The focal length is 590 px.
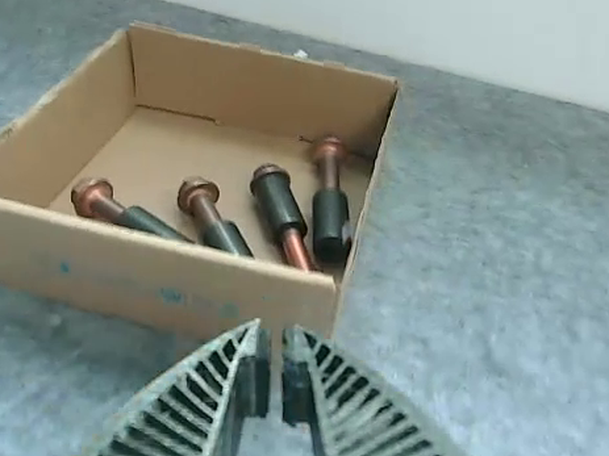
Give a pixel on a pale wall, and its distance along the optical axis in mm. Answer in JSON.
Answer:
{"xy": [512, 0], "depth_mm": 378}

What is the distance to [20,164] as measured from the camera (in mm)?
260

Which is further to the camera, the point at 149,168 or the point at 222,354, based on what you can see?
the point at 149,168

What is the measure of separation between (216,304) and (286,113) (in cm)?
14.5

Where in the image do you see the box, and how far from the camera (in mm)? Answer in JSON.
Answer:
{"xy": [120, 270], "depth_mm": 223}

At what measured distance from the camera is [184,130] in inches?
13.44

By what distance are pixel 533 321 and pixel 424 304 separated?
49 millimetres

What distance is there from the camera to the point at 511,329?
25.8cm

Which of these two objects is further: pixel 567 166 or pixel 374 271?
pixel 567 166

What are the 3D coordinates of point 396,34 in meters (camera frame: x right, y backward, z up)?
(0.066, -0.420, 0.138)

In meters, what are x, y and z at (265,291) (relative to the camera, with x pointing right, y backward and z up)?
(-0.014, -0.210, -0.022)

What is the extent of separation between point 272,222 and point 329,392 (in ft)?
0.574

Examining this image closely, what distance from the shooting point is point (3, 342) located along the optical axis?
234 mm

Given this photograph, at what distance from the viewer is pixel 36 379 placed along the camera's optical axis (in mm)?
224

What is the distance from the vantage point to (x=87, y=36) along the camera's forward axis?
0.418m

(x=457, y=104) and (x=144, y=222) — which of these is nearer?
(x=144, y=222)

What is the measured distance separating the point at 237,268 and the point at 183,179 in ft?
0.392

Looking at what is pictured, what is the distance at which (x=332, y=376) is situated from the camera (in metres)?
0.107

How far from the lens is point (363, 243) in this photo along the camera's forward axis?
0.290 m
